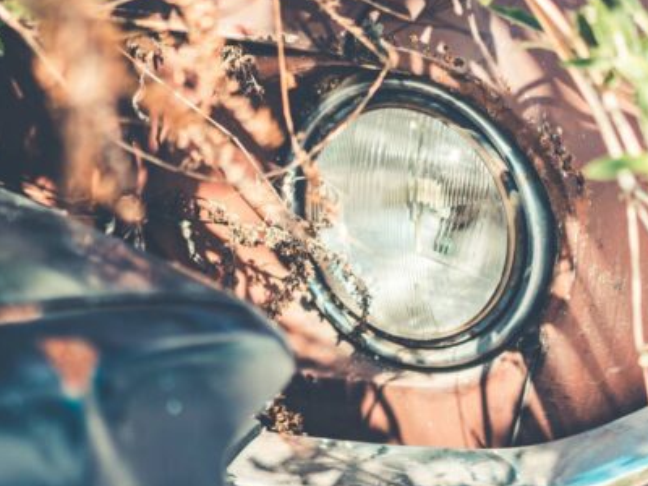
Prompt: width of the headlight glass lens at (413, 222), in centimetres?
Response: I'd say 17.6 cm.

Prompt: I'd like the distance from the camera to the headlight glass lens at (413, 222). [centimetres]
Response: That's 163.2 cm.

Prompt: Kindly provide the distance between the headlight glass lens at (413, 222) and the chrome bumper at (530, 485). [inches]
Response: 8.1 in or so.

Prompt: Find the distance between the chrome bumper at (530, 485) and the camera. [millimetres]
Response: About 1600 mm from the camera.

